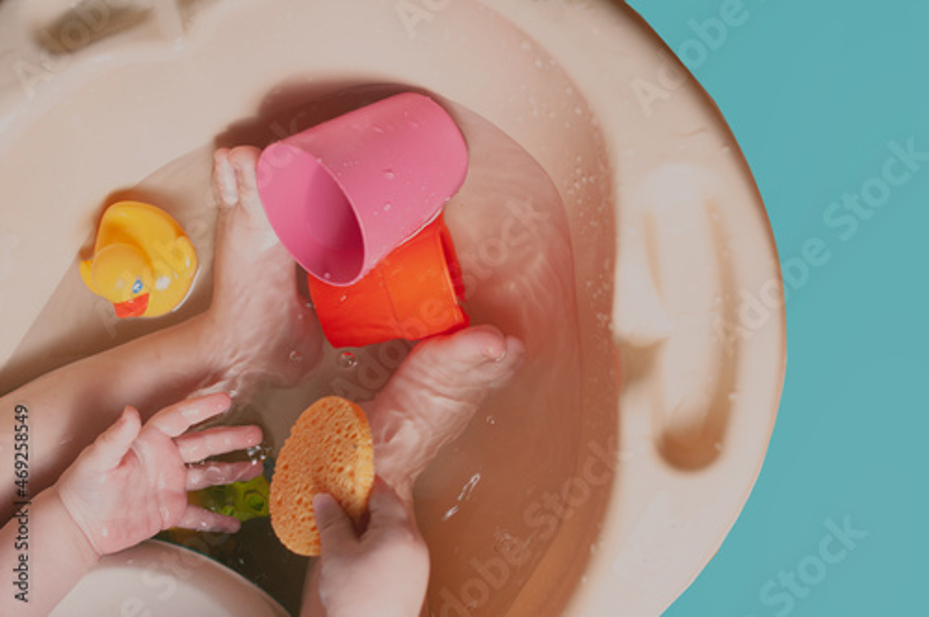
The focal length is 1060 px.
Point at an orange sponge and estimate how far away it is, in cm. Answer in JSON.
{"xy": [322, 471], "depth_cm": 47.3}
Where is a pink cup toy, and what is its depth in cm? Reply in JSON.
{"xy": [361, 184], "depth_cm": 44.0}
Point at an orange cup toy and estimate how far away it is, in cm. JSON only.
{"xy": [396, 294], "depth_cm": 50.0}
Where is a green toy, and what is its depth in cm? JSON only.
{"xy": [235, 498], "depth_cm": 54.3}
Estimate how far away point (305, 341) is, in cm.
54.3
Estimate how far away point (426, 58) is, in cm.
46.1
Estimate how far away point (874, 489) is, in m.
0.547
